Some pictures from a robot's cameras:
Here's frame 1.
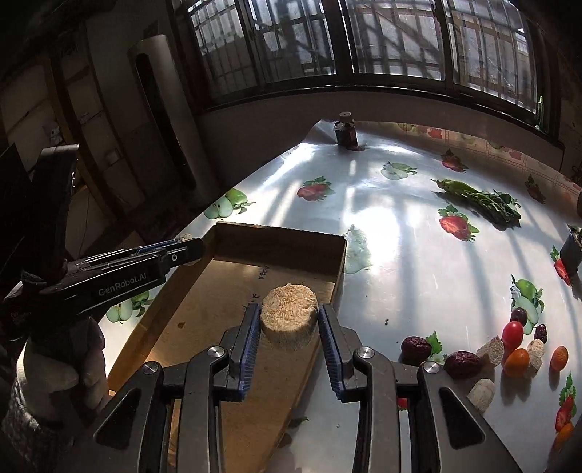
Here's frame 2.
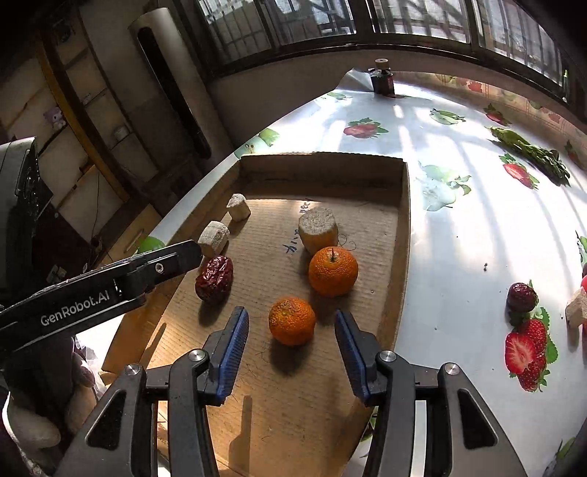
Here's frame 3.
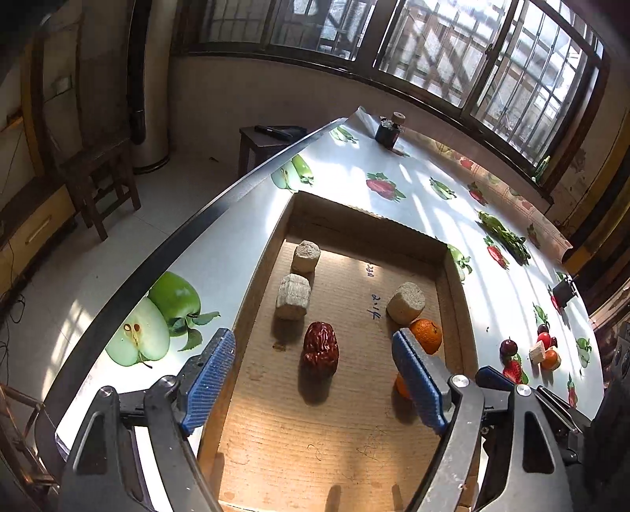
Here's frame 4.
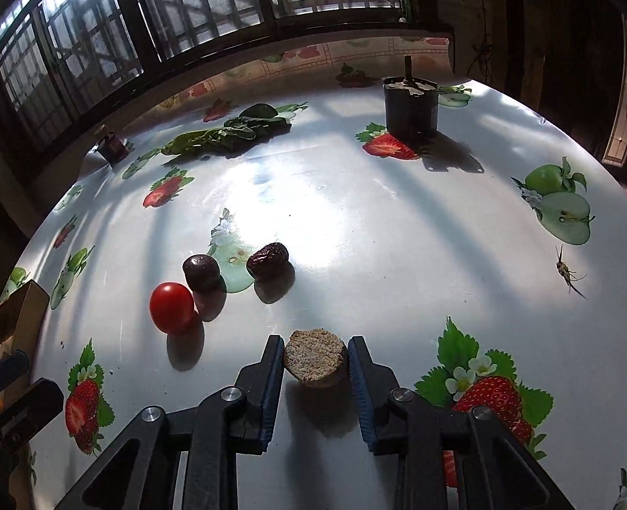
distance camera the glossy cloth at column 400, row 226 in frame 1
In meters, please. ~0.30 meters
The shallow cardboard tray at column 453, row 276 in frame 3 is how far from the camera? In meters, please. ~0.25 meters
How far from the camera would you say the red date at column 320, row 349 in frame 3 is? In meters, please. ~0.16 meters
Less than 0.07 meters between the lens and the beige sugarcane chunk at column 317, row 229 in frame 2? no
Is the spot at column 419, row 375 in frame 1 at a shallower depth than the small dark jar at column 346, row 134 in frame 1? yes
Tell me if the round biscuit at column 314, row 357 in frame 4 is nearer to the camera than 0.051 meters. no
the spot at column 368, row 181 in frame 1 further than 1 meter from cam no
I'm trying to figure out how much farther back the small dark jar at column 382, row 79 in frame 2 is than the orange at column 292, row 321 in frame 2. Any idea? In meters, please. ~0.25 meters
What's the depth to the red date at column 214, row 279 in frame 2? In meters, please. ~0.17 meters
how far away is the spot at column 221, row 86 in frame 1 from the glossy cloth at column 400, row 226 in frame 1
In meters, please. ~2.01 meters
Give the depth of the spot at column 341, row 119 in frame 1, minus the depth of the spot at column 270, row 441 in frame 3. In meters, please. 0.36 meters
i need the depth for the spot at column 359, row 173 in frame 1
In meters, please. ~0.43 meters
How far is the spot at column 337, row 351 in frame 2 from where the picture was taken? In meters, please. ~0.14 meters
